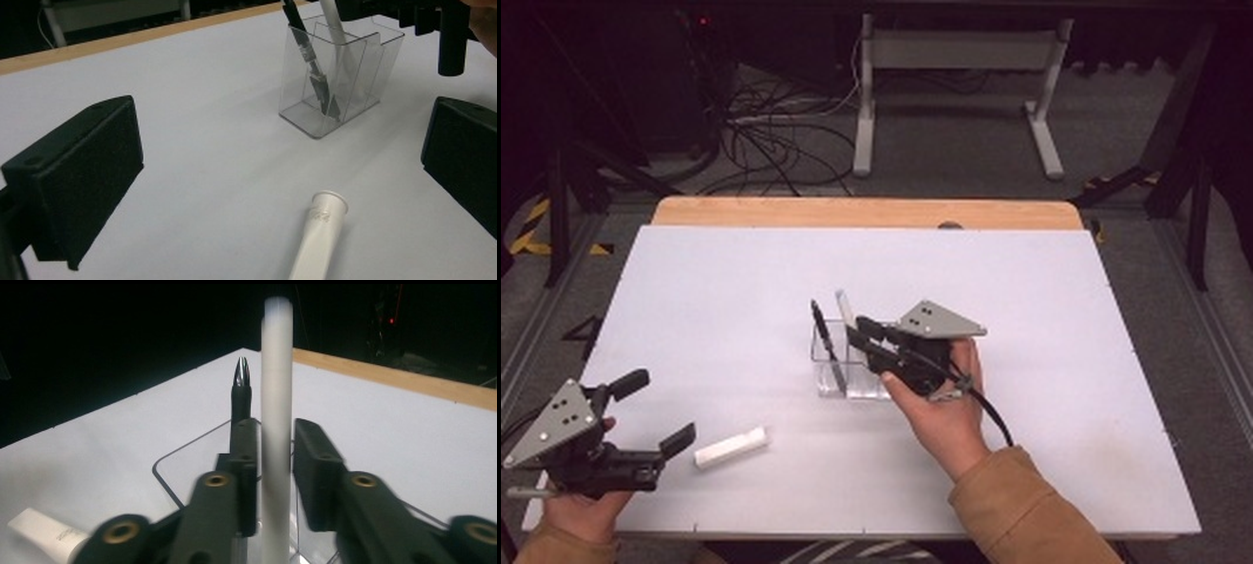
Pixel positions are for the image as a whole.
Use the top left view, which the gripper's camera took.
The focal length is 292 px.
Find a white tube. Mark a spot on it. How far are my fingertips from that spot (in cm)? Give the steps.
Where the fingertips would meet: at (273, 106), depth ~ 10.8 cm
White tube: at (320, 233), depth ~ 18.7 cm
Forward = object depth - fingertip depth = 18.7 - 10.8 = 7.9 cm
Right of the fingertips ~ 3.4 cm
Down from the fingertips ~ 7.8 cm
Distance = sqrt(forward**2 + right**2 + down**2) = sqrt(7.9**2 + 3.4**2 + 7.8**2) = 11.6 cm
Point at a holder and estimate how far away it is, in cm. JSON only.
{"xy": [339, 79], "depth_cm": 26.1}
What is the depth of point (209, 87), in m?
0.368
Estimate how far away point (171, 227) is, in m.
0.209
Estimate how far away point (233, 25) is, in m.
0.549
